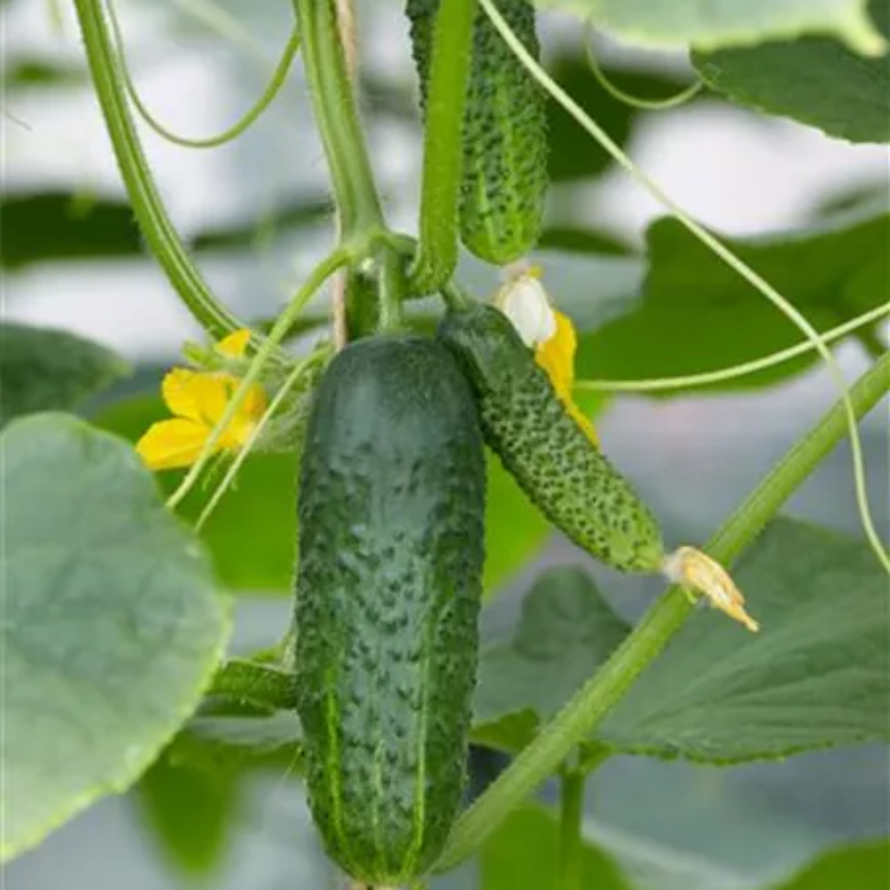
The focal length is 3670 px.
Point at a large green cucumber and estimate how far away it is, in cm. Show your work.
Pixel: (389, 602)
Edge pixels: (381, 883), (397, 336)
Apparent size = √((397 - 381)² + (883 - 336)²) = 547 px
Actual size ≈ 11.1 cm
Depth = focal length × actual size / apparent size = 3670 × 11.1 / 547 = 74.5 cm
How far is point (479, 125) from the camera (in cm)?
76.7
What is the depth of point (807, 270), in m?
1.081
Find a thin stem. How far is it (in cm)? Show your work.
Pixel: (260, 364)
Edge pixels: (168, 506), (338, 248)
Apparent size = √((338 - 168)² + (506 - 248)²) = 309 px
Actual size ≈ 6.3 cm
Depth = focal length × actual size / apparent size = 3670 × 6.3 / 309 = 74.8 cm
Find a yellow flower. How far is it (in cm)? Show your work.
Pixel: (545, 336)
Edge pixels: (518, 276), (596, 444)
Apparent size = √((596 - 518)² + (444 - 276)²) = 185 px
Actual size ≈ 4.0 cm
Depth = focal length × actual size / apparent size = 3670 × 4.0 / 185 = 79.4 cm
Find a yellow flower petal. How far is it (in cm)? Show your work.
Pixel: (565, 369)
Edge pixels: (555, 313), (594, 444)
Apparent size = √((594 - 555)² + (444 - 313)²) = 137 px
Actual size ≈ 3.0 cm
Depth = focal length × actual size / apparent size = 3670 × 3.0 / 137 = 80.4 cm
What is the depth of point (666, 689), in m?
0.950
